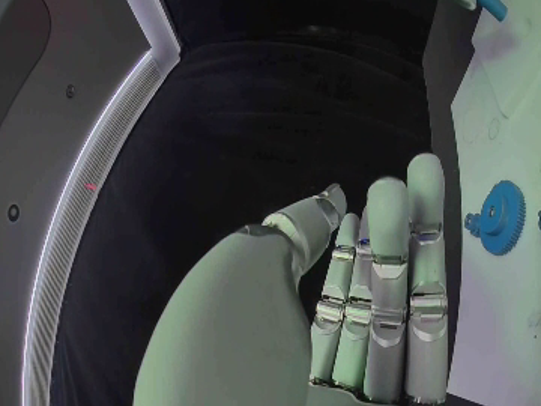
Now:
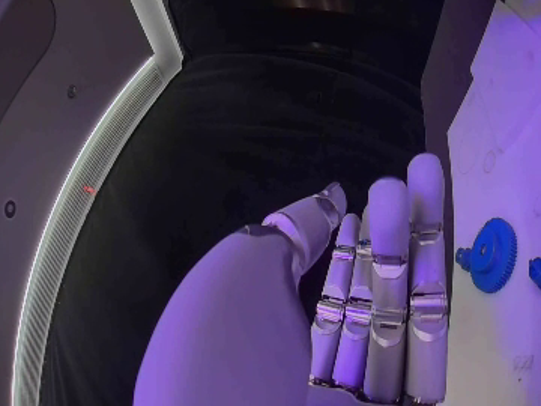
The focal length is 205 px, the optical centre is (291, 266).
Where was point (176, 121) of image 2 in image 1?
[176, 113]
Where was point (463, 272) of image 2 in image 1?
[472, 238]
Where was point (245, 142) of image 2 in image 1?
[247, 128]
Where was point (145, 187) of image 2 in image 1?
[148, 180]
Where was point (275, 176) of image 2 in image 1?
[279, 160]
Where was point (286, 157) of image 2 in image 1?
[289, 140]
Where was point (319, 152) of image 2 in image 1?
[322, 134]
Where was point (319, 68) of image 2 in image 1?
[318, 52]
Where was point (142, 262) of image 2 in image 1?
[147, 254]
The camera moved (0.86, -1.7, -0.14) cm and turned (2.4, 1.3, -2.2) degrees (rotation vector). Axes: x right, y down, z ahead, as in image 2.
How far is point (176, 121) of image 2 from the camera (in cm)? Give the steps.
In image 1: (176, 113)
Lens distortion: too large to triangulate
Depth ~ 80.5 cm
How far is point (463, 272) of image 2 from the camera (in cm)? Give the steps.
In image 1: (472, 238)
Lens distortion: too large to triangulate
Depth ~ 22.0 cm
